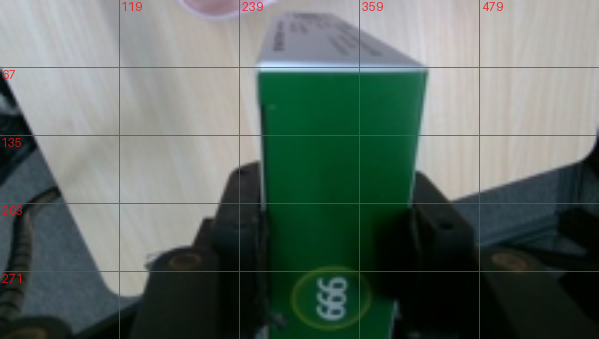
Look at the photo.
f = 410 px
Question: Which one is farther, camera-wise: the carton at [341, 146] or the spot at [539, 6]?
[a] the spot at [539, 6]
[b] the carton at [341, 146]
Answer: [a] the spot at [539, 6]

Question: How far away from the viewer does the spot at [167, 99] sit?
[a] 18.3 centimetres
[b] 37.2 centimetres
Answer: [b] 37.2 centimetres

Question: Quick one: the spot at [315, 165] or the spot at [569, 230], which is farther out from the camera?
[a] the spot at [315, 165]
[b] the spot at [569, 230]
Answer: [b] the spot at [569, 230]

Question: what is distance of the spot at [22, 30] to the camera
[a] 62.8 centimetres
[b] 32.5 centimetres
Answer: [b] 32.5 centimetres

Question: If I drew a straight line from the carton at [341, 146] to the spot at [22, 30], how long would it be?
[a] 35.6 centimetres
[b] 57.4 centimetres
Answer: [a] 35.6 centimetres

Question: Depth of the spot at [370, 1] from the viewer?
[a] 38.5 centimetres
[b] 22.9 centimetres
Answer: [a] 38.5 centimetres

